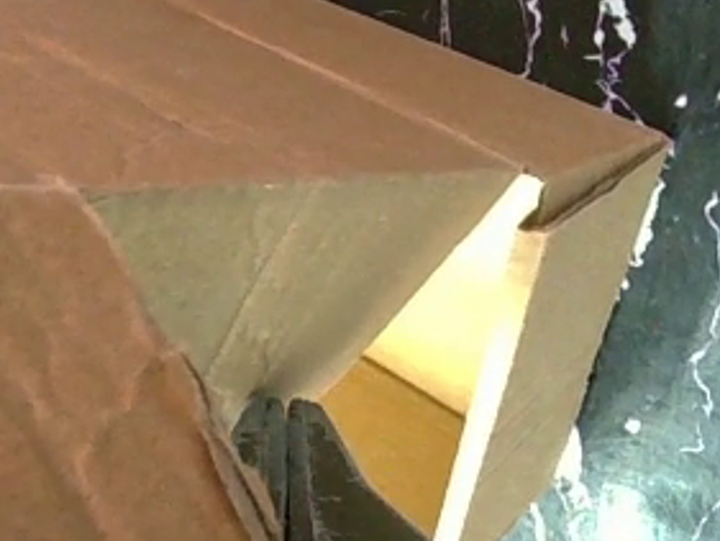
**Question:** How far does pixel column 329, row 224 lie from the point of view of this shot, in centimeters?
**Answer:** 12.5

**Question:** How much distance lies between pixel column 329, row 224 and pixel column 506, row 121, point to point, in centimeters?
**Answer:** 6.3

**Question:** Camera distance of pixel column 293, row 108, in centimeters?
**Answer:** 14.6

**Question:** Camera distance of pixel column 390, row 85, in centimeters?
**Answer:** 17.8

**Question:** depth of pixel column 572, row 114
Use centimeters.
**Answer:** 19.4

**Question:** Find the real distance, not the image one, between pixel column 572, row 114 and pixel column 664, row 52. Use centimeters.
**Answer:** 2.0

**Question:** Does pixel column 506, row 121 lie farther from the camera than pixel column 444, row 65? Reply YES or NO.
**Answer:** NO

